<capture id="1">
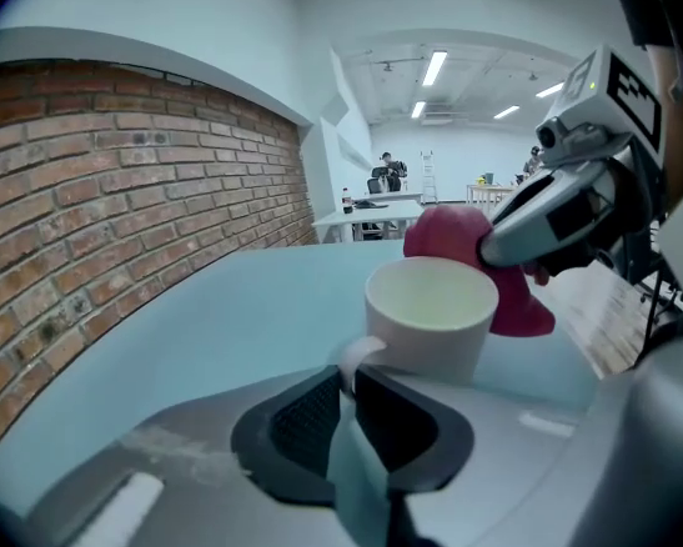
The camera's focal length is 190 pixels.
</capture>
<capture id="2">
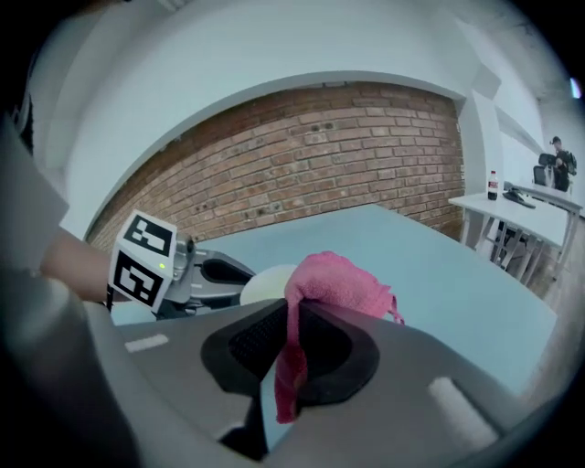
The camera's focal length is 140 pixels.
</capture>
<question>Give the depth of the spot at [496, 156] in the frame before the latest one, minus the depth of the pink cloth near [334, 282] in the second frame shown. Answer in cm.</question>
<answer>349 centimetres</answer>
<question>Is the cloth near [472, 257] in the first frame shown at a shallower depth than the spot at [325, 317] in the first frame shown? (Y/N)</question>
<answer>Y</answer>
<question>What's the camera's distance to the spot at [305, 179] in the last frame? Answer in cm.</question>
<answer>approximately 67 centimetres</answer>
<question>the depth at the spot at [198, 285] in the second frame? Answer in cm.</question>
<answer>approximately 14 centimetres</answer>
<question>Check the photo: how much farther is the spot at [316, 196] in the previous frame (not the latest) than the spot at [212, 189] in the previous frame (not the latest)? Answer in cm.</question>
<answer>approximately 76 centimetres</answer>
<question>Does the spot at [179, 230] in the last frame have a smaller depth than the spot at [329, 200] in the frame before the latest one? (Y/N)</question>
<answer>Y</answer>
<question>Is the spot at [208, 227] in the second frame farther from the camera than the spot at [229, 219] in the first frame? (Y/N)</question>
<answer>Y</answer>
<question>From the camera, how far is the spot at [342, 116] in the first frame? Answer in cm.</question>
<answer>approximately 126 centimetres</answer>
